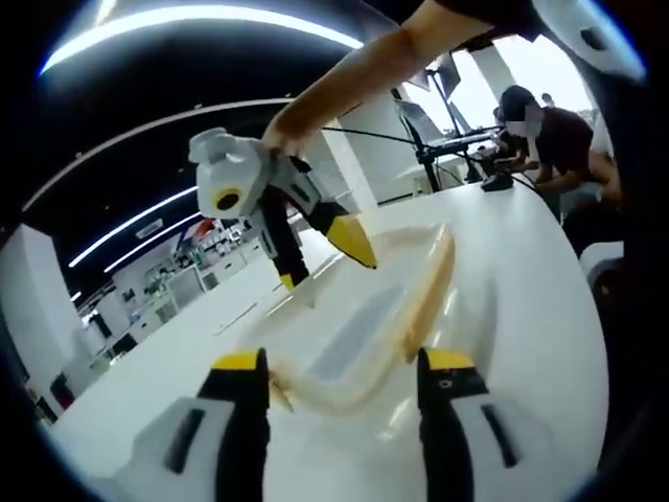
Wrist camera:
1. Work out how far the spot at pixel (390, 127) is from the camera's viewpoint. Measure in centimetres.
In this image, the depth of the spot at pixel (390, 127) is roughly 410 cm.
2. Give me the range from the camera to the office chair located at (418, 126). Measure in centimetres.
The camera sees the office chair located at (418, 126) at a depth of 74 cm.
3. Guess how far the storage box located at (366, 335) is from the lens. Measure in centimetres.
From where the picture was taken, the storage box located at (366, 335) is about 22 cm away.
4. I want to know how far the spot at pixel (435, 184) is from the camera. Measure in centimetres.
The picture puts the spot at pixel (435, 184) at a depth of 90 cm.
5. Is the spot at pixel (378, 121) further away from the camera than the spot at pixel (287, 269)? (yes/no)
yes
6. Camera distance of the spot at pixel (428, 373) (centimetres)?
In this image, the depth of the spot at pixel (428, 373) is roughly 8 cm.
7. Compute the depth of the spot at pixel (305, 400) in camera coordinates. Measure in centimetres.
Along the camera's viewing axis, the spot at pixel (305, 400) is 9 cm out.
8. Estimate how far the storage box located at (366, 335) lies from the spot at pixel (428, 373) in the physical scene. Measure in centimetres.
Between the spot at pixel (428, 373) and the storage box located at (366, 335), the distance is 15 cm.
